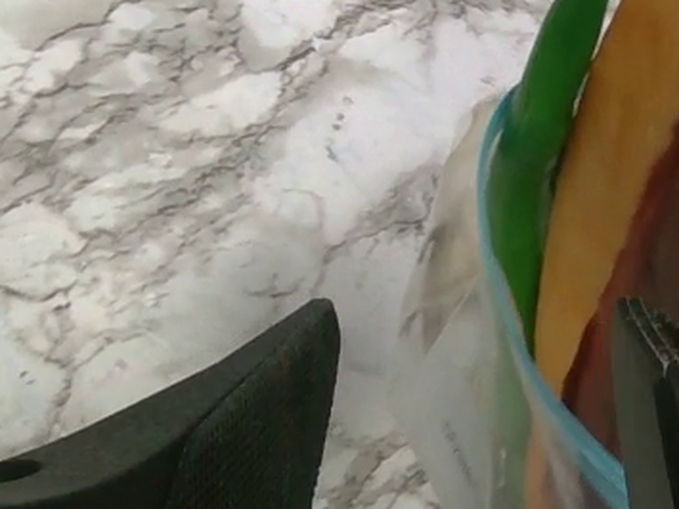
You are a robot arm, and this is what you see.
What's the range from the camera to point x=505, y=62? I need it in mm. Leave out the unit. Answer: 577
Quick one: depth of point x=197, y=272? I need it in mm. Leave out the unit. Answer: 425
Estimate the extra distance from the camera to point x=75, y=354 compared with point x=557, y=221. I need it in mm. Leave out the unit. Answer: 207
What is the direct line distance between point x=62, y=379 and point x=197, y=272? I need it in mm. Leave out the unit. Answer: 77
